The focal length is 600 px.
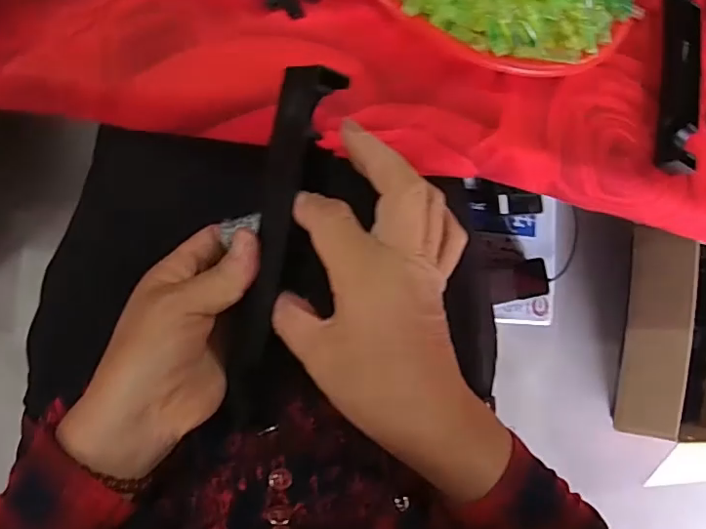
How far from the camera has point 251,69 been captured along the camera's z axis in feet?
1.219

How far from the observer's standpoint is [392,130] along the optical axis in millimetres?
387

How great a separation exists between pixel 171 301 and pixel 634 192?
36.3cm

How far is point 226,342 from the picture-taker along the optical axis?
12.94 inches

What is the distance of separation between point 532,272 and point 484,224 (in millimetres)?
95

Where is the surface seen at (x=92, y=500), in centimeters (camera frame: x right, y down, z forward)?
(-12.9, 11.9, 26.6)

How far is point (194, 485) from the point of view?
0.312 meters

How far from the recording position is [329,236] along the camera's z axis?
28.6cm

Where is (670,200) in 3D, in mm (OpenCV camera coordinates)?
(268, -58, 454)

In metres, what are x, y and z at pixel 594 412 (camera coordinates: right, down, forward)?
(0.410, 0.234, 0.925)

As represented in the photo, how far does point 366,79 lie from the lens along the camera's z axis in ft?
1.238

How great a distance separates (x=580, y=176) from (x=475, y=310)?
0.445 ft

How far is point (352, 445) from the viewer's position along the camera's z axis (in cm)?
34.1

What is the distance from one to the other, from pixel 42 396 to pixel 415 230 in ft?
1.094

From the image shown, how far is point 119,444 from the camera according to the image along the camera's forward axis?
27.6cm

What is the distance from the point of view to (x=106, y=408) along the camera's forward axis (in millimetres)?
276
